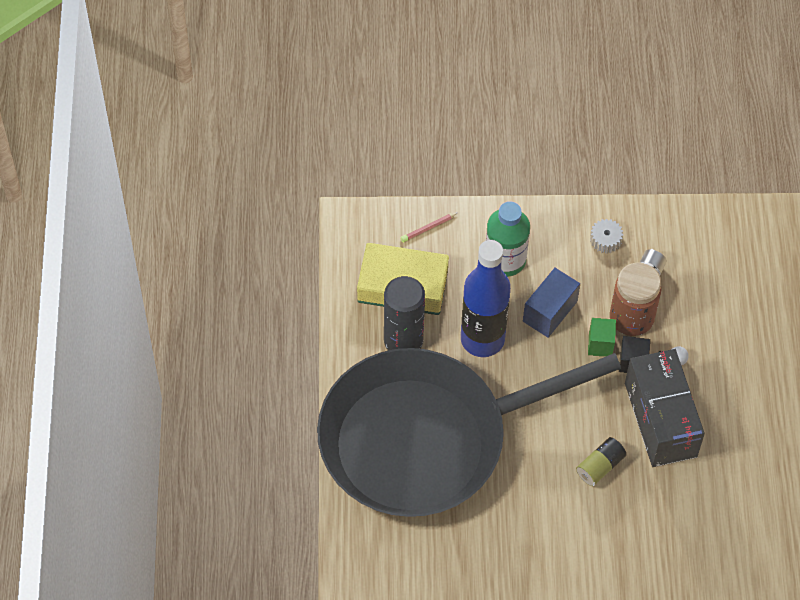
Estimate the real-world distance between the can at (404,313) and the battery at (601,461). Around 0.3 meters
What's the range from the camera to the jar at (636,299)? Around 2.8 meters
